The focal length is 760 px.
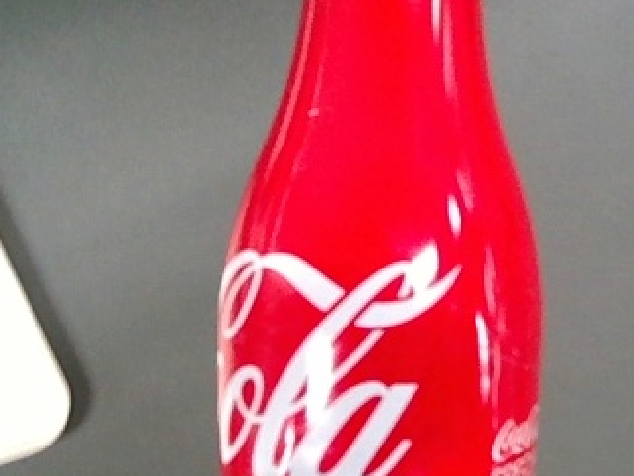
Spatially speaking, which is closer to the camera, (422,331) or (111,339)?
(422,331)

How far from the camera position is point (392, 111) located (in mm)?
107

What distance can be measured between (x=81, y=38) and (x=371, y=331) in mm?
390

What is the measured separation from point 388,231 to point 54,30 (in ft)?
1.288

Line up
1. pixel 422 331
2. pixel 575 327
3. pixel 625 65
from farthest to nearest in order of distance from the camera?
pixel 575 327
pixel 625 65
pixel 422 331

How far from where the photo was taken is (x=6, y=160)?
0.461 m

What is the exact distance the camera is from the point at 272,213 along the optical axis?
0.362 feet

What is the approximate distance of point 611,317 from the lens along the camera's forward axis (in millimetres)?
466

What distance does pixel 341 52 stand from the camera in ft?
0.364

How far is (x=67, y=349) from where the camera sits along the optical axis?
1.571 feet

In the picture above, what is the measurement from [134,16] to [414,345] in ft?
1.259

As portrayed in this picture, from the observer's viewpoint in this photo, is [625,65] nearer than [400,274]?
No

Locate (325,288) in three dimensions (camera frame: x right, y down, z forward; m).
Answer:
(0.001, 0.007, 0.104)

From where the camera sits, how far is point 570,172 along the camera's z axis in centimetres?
45.0

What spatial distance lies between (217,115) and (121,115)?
54 mm

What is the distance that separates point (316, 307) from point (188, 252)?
0.371 m

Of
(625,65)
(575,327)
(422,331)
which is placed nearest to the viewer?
(422,331)

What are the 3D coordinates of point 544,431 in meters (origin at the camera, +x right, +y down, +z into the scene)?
(0.150, 0.129, 0.483)

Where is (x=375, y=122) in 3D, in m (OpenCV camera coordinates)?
(0.008, -0.016, 0.107)

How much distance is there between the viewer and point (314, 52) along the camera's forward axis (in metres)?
0.115

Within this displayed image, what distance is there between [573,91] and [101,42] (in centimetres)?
27.3

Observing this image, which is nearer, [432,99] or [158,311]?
[432,99]

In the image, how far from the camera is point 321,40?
0.114m
